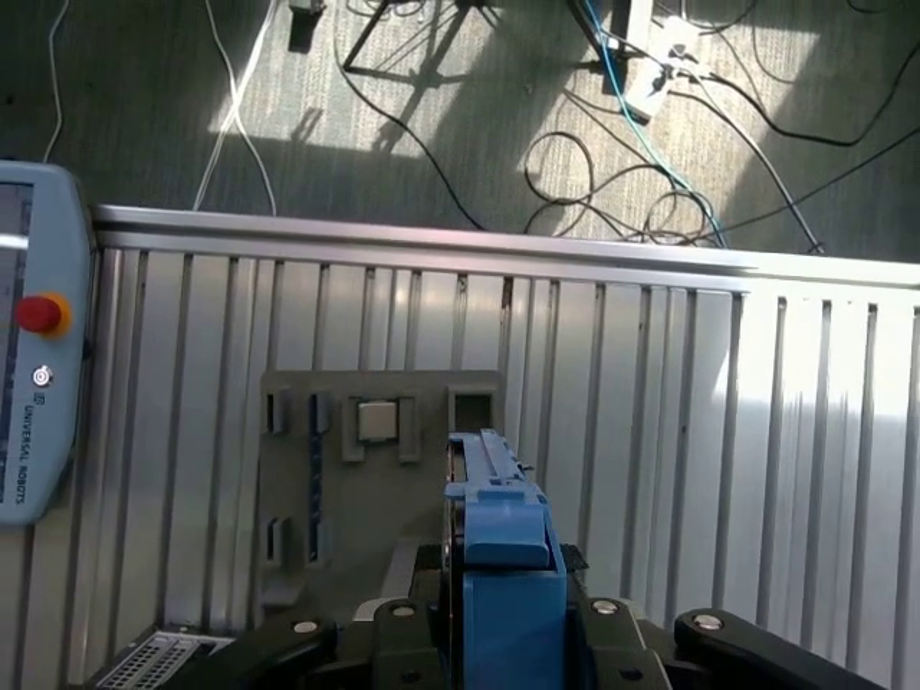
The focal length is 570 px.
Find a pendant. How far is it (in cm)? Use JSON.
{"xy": [36, 390], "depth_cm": 45.8}
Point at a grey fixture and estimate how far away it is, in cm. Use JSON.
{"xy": [377, 476], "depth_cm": 48.1}
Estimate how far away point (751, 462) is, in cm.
49.2
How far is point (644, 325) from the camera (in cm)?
49.8
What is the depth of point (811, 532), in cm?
49.1
